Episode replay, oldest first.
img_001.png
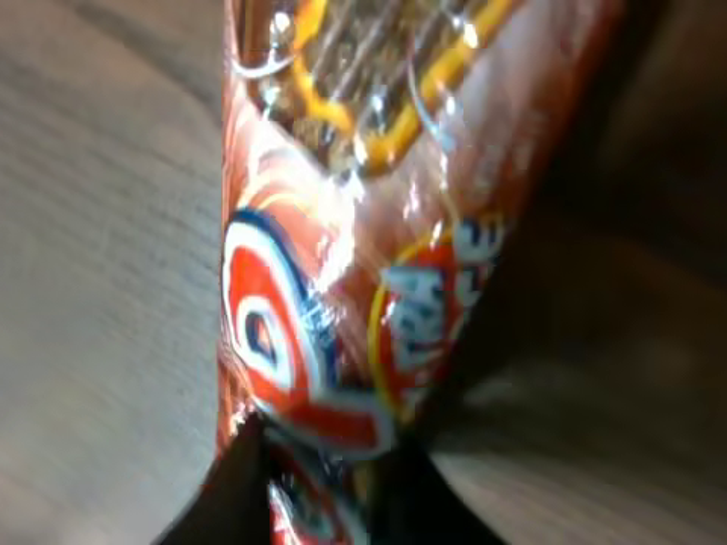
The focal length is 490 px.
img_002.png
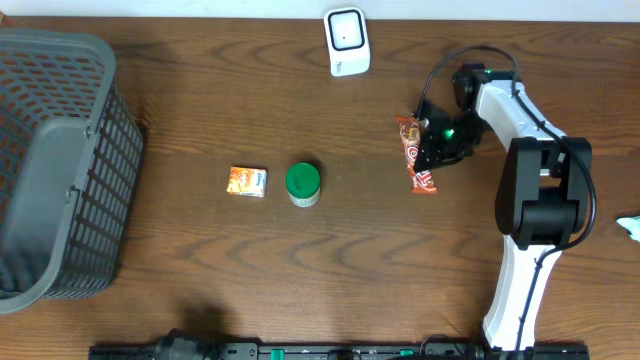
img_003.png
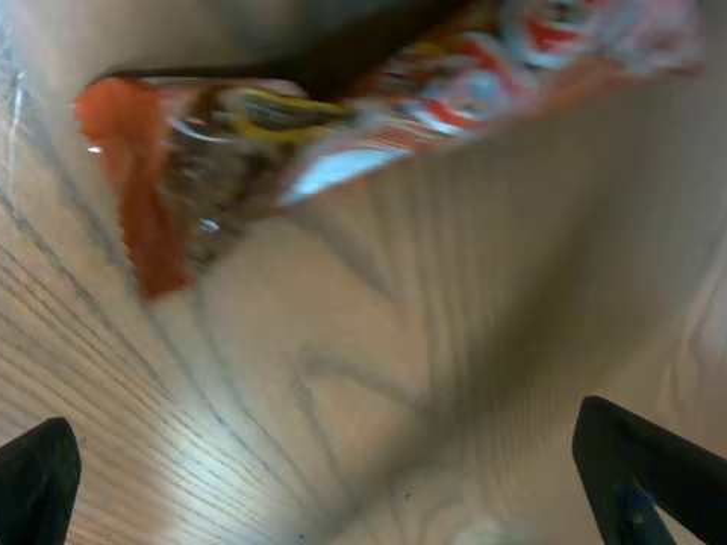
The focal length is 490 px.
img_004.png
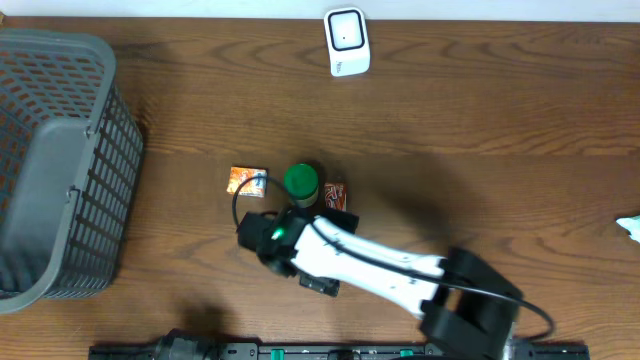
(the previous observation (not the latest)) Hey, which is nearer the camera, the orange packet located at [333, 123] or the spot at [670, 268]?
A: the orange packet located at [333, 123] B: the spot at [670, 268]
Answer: A
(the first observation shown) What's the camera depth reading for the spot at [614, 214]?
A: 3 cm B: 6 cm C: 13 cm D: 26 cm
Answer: B
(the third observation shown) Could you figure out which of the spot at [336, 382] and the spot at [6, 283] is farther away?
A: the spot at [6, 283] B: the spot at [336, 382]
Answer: B
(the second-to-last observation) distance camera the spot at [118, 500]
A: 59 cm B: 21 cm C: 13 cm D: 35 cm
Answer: B
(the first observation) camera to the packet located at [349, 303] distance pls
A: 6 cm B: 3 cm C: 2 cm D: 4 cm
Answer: A
